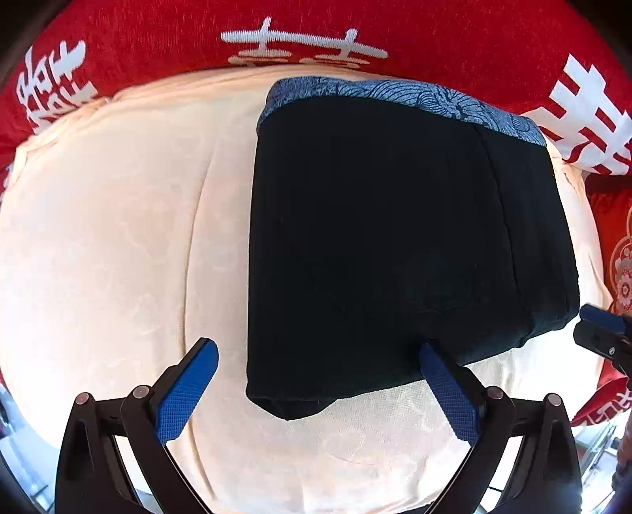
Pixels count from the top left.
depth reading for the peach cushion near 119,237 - 6.4 inches
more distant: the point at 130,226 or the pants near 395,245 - the point at 130,226
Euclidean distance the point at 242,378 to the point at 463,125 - 9.5 inches
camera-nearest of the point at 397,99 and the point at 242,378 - the point at 397,99
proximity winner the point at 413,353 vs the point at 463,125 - the point at 413,353
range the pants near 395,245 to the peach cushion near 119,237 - 8.5 inches
